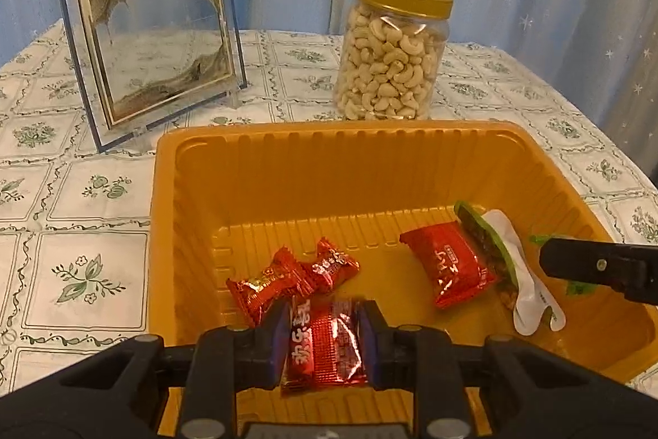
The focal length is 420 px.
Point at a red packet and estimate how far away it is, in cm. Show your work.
Position in the image: (457, 272)
Endpoints: (430, 225), (470, 297)
Apparent span = √((470 - 430)² + (297 - 225)²) = 82 px
Actual span ≈ 5.2 cm
Depth = focal length × actual span / apparent span = 420 × 5.2 / 82 = 26.6 cm
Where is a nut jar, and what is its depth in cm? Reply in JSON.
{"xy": [398, 27], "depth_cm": 34.5}
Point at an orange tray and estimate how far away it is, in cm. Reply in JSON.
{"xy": [235, 193], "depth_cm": 27.2}
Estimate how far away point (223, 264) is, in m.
0.26
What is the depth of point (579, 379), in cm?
7.0
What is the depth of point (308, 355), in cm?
13.5
